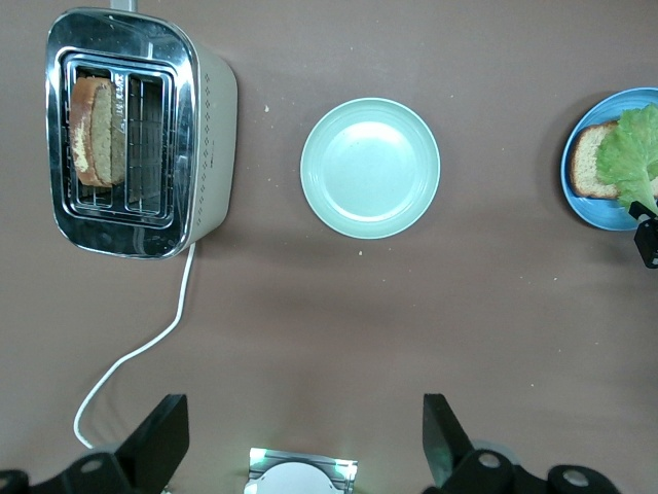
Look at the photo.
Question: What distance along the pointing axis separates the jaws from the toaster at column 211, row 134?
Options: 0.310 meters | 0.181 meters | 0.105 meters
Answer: 0.310 meters

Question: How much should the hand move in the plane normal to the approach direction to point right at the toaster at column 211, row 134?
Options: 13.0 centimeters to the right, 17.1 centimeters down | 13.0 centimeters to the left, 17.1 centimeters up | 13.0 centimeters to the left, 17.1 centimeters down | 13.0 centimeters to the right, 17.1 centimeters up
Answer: 13.0 centimeters to the left, 17.1 centimeters up

